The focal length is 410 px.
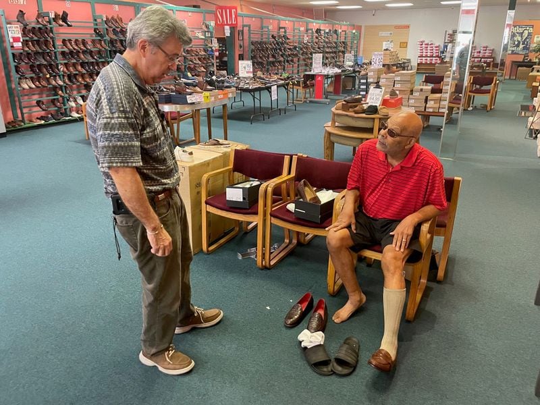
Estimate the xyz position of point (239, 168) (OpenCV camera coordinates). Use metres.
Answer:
(-0.25, -0.28, 3.38)

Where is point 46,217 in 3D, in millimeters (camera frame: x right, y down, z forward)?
(-2164, 141, 3969)

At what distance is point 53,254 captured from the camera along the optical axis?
326 centimetres

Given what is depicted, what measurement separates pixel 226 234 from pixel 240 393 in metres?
1.77

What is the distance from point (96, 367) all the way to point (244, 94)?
11.9 m

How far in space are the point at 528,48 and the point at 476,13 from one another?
17.2 meters

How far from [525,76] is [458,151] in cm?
1425

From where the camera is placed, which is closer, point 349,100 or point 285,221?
point 285,221

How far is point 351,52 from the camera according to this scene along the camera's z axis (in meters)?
20.3

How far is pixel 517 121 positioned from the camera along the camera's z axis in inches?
348

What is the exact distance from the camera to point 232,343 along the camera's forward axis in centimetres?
230

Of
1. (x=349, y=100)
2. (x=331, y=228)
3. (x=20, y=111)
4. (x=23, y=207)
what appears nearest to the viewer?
(x=331, y=228)

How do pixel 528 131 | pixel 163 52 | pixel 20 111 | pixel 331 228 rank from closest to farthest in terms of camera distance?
pixel 163 52, pixel 331 228, pixel 528 131, pixel 20 111

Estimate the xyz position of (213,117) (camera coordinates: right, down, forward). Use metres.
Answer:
(-1.27, -1.93, 9.23)

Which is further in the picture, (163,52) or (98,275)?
(98,275)

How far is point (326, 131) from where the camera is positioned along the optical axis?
498cm

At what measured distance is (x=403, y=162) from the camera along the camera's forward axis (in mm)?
2365

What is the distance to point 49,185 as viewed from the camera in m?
4.85

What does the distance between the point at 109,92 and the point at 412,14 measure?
2273cm

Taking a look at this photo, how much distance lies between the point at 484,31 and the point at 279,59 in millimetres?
11361

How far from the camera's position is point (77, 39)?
8469 millimetres

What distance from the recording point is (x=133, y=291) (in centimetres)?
278

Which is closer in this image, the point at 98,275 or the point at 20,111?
the point at 98,275
